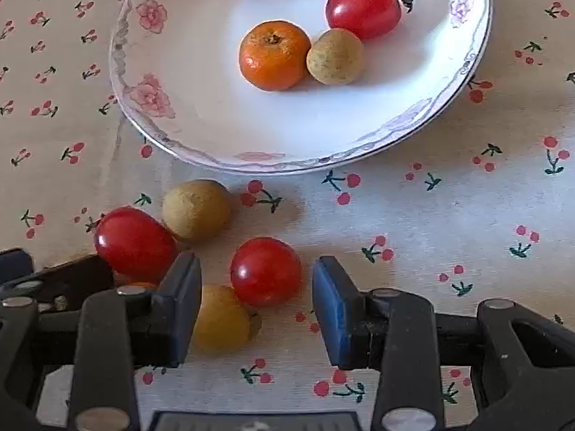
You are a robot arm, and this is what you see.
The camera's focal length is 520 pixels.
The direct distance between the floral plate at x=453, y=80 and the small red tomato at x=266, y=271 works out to 4.1 inches.
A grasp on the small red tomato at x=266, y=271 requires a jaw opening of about 1.1 inches.
